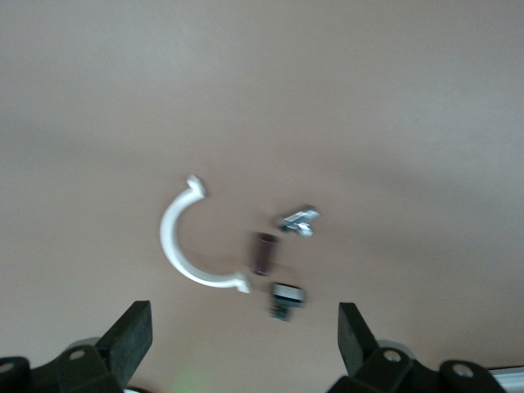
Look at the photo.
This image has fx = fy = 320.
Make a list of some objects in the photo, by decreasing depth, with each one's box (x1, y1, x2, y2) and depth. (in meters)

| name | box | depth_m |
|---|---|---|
| dark brown cylinder | [253, 233, 278, 275] | 0.482 |
| shiny silver metal part | [278, 206, 319, 237] | 0.479 |
| white curved plastic handle | [160, 174, 250, 293] | 0.467 |

